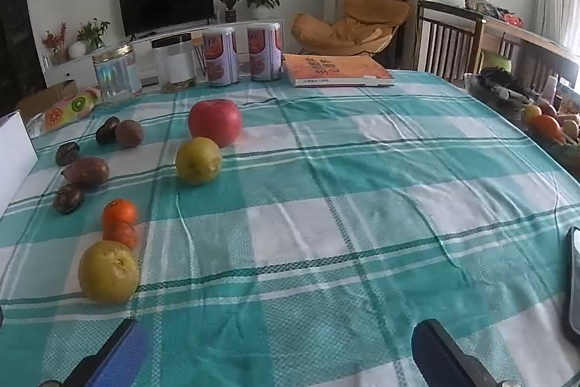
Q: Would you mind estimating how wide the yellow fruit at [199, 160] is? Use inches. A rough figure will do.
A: 2 inches
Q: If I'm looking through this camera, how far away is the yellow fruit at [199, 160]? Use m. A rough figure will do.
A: 0.30 metres
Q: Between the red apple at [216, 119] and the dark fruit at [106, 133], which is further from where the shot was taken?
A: the dark fruit
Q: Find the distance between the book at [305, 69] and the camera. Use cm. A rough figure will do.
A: 56 centimetres
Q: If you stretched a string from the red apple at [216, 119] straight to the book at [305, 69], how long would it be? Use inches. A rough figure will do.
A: 12 inches
